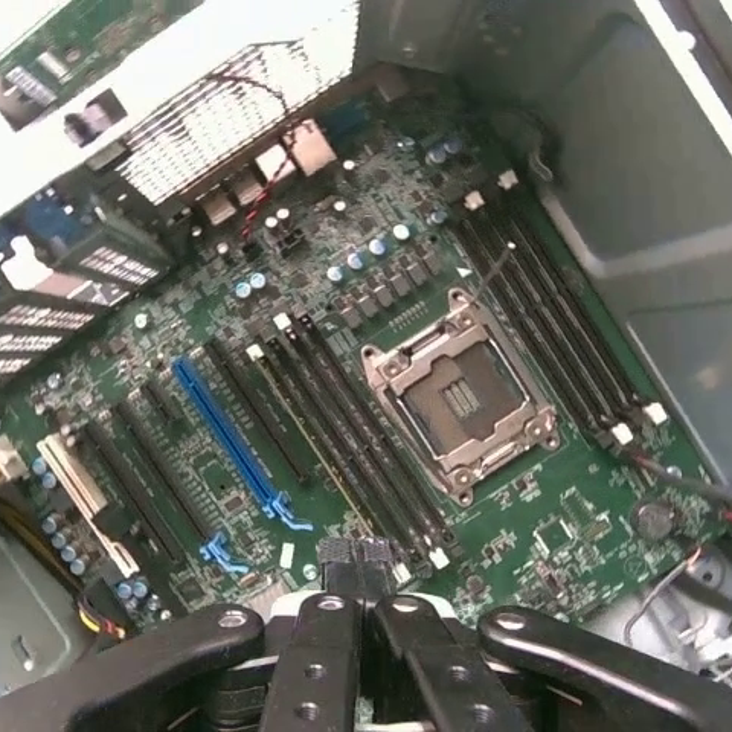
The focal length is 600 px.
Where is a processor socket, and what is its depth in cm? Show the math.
Location: (459, 389)
Edges: (419, 332), (504, 463)
Apparent size = sqrt((504 - 419)**2 + (463 - 332)**2) = 156 px
Real size ~ 8.3 cm
Distance from the camera = focal length * real size / apparent size = 600 * 8.3 / 156 = 31.9 cm
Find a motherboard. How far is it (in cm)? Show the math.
Location: (388, 359)
Edges: (114, 594), (586, 279)
Apparent size = sqrt((586 - 114)**2 + (594 - 279)**2) = 567 px
Real size ~ 30.8 cm
Distance from the camera = focal length * real size / apparent size = 600 * 30.8 / 567 = 32.6 cm
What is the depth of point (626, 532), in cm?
32.9
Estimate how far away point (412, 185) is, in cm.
32.2
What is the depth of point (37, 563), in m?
0.32
